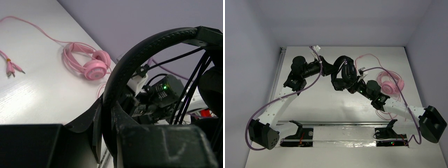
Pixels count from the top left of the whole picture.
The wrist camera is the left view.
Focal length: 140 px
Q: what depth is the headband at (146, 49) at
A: 10.2 centimeters
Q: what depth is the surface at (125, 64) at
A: 10.5 centimeters
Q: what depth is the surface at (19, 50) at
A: 47.6 centimeters
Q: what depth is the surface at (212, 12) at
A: 55.7 centimeters
